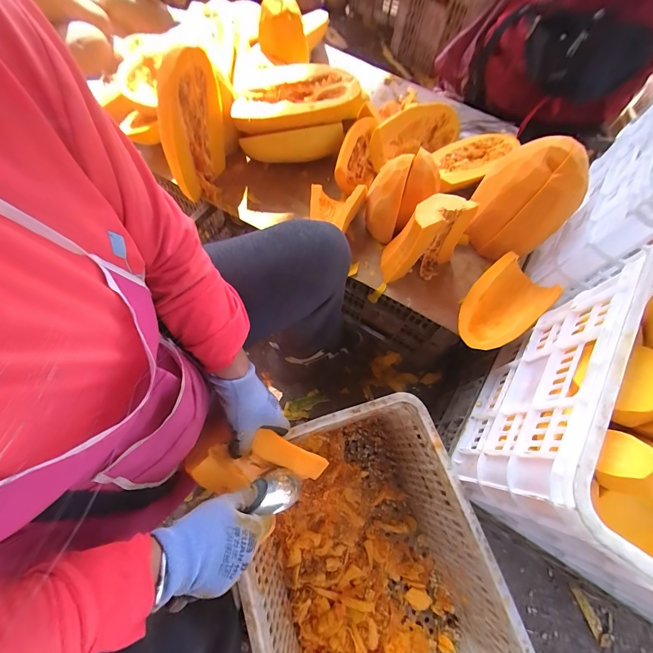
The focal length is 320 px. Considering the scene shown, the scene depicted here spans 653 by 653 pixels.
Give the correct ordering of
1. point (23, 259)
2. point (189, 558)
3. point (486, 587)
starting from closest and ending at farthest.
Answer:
point (23, 259)
point (189, 558)
point (486, 587)

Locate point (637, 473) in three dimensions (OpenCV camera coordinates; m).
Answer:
(0.293, 0.138, 0.305)

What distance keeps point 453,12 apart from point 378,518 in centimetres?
149.2

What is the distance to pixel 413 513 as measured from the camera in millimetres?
750

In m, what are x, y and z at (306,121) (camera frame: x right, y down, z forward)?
(-0.039, -0.405, 0.642)

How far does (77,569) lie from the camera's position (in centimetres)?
28.5

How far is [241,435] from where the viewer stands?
1.406ft

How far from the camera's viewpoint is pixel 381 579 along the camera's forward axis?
0.682 meters

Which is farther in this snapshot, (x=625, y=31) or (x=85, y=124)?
(x=625, y=31)

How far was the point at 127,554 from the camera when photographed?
0.306 m

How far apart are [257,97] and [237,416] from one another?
2.034ft

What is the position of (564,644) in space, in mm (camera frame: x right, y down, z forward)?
(507, 676, 691)

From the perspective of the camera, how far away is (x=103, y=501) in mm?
377

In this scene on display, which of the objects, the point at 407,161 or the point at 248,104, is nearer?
the point at 407,161

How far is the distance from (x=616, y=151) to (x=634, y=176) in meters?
0.172

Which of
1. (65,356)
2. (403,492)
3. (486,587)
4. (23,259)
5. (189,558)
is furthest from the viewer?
(403,492)

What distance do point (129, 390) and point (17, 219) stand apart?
0.148 m

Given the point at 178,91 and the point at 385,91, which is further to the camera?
the point at 385,91

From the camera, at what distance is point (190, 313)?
38.2cm

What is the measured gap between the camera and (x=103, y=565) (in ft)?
0.960

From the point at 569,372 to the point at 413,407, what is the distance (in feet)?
0.759

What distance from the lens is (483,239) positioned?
64.5cm

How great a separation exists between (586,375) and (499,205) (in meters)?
0.338
